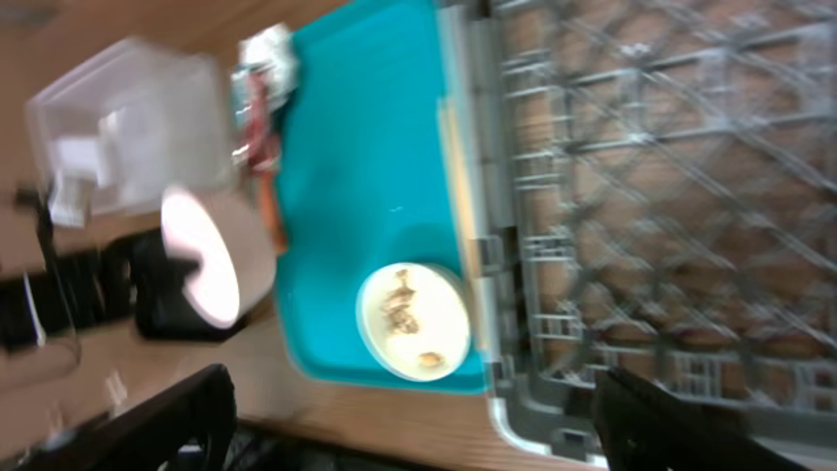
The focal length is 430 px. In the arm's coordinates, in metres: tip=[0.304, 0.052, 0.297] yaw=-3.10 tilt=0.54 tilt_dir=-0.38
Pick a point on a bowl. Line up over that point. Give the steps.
Bowl: at (437, 306)
Going straight down, the gripper lands at: (590, 208)
Gap right in the picture ~ -0.137 m
Gap up in the picture ~ -0.113 m
Picture right, in the arm's axes = (cos(yaw), sin(yaw)) = (cos(-3.10), sin(-3.10)) = (-0.999, -0.042)
Picture up, in the arm's axes = (-sin(yaw), cos(yaw)) = (0.042, -0.999)
Move = gap right * picture right + gap up * picture up = -0.137 * (-0.999, -0.042) + (-0.113) * (0.042, -0.999) = (0.132, 0.119) m
Goal = tip + move = (0.304, 0.052) + (0.132, 0.119) = (0.436, 0.171) m
Distance to move = sqrt(0.132**2 + 0.119**2) = 0.178 m
Lined up to begin with (within 0.02 m)? 0.178 >= 0.02, so no
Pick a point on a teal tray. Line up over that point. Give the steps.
Teal tray: at (361, 183)
Going straight down, the gripper lands at: (590, 208)
Gap right in the picture ~ -0.243 m
Gap up in the picture ~ 0.005 m
Picture right, in the arm's axes = (cos(yaw), sin(yaw)) = (cos(-3.10), sin(-3.10)) = (-0.999, -0.042)
Picture up, in the arm's axes = (-sin(yaw), cos(yaw)) = (0.042, -0.999)
Move = gap right * picture right + gap up * picture up = -0.243 * (-0.999, -0.042) + 0.005 * (0.042, -0.999) = (0.243, 0.005) m
Goal = tip + move = (0.304, 0.052) + (0.243, 0.005) = (0.547, 0.057) m
Distance to move = sqrt(0.243**2 + 0.005**2) = 0.243 m
Lined up to begin with (within 0.02 m)? 0.243 >= 0.02, so no
